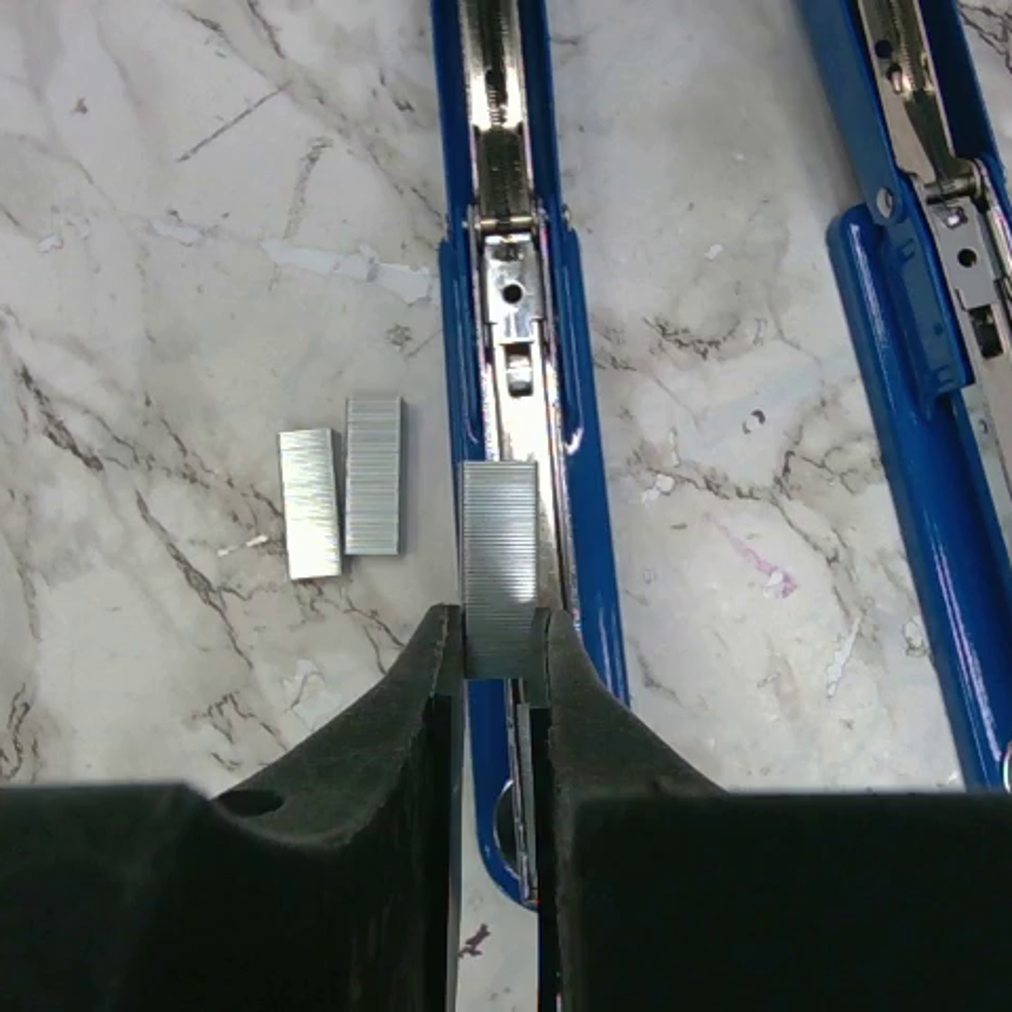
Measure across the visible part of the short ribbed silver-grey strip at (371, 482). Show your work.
Actual span ≈ 3.5 cm
Opposite edges: (371, 553), (373, 397)
Apparent span = √((373 − 371)² + (553 − 397)²) = 156 px
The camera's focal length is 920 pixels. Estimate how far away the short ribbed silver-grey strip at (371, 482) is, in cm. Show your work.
Depth = focal length × actual span / apparent span = 920 × 3.5 / 156 = 20.6 cm
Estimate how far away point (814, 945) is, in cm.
3.0
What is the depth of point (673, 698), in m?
0.207
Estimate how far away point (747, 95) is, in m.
0.213
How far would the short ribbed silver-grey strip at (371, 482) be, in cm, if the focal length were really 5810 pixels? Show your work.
Depth = focal length × actual span / apparent span = 5810 × 3.5 / 156 = 130.4 cm
